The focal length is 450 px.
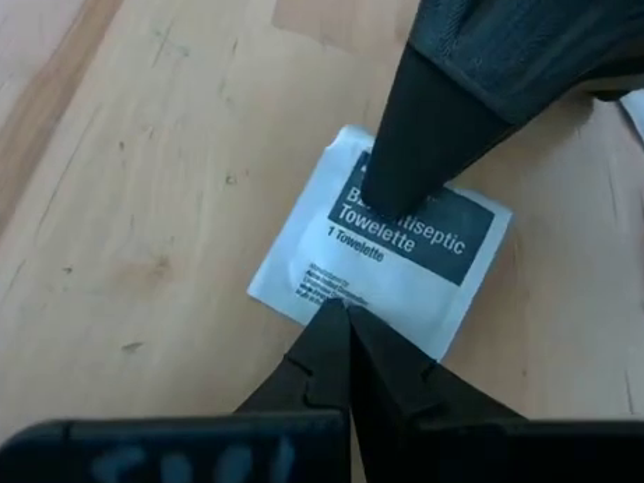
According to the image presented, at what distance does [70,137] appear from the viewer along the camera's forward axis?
10.7 cm

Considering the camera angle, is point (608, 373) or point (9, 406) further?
point (608, 373)

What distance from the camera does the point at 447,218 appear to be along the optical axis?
0.359 ft

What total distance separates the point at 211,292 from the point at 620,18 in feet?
0.297

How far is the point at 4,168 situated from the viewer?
3.91 inches

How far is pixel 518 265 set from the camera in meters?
0.130

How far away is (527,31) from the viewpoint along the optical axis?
0.259 feet

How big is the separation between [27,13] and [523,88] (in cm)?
12.4

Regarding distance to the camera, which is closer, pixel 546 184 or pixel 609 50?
pixel 609 50

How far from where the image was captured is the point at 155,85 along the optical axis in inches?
4.68

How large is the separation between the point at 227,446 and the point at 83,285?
73 millimetres

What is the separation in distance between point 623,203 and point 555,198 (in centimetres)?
2.8

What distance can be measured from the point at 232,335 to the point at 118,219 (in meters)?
0.037

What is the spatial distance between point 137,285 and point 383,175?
5.9 centimetres

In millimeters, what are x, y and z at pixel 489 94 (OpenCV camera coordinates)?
(31, -27, 85)

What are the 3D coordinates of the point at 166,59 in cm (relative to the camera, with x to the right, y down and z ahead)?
(-4.3, -5.0, 12.4)

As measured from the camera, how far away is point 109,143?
10.9 cm

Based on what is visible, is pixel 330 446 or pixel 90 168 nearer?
pixel 330 446

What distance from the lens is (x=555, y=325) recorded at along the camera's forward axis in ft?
0.411

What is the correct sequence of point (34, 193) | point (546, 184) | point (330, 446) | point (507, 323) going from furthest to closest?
point (546, 184) → point (507, 323) → point (34, 193) → point (330, 446)

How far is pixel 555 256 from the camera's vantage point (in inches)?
5.31

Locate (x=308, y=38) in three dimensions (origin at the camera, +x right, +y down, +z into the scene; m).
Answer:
(-0.005, -0.064, 0.142)

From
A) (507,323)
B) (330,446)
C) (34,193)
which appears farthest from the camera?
(507,323)
